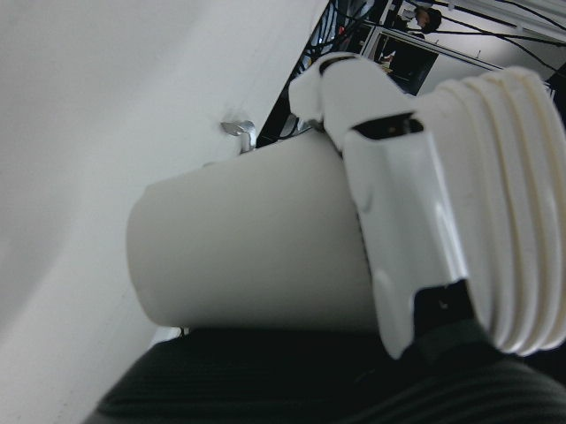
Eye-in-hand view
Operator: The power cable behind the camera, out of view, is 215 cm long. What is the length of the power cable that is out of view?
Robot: The power cable is 215 cm long.
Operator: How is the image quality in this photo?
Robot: The photo is somewhat soft and grainy, with the closest parts looking blurry.
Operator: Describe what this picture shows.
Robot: A white, cup-like object with a ribbed end is seen close up next to white and black gripper parts, with a pale surface on the left and a cluttered room with cables in the background.
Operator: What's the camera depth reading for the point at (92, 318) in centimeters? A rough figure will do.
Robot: 32 centimeters
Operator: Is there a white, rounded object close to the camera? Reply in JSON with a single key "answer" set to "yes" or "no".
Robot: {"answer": "yes"}
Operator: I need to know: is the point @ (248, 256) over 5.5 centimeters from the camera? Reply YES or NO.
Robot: YES
